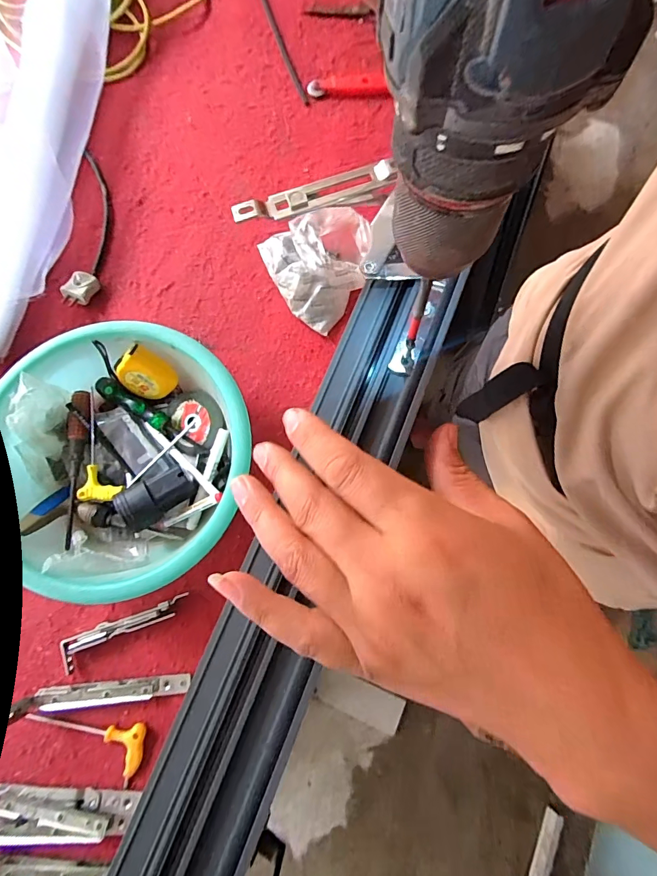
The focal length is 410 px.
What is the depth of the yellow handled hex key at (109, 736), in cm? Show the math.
Edge pixels: (28, 713), (129, 787)
True size ≈ 14.9 cm
Size in pixels = sqrt((129 - 28)^2 + (787 - 713)^2) = 125 px
Depth = focal length * true size / size in pixels = 410 * 14.9 / 125 = 48.9 cm
